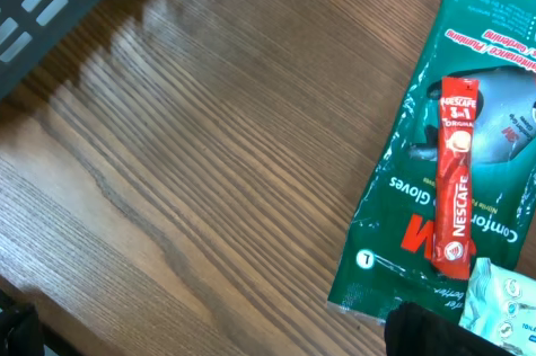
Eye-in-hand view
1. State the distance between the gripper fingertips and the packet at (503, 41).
Around 13.1 inches.
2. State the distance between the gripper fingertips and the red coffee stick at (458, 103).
Around 11.1 inches.
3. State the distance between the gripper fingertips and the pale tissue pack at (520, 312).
Around 11.2 inches.
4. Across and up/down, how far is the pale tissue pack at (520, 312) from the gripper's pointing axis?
Right 8.7 inches, down 4.9 inches.
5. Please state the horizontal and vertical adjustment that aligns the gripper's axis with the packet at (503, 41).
Right 8.8 inches, up 2.1 inches.
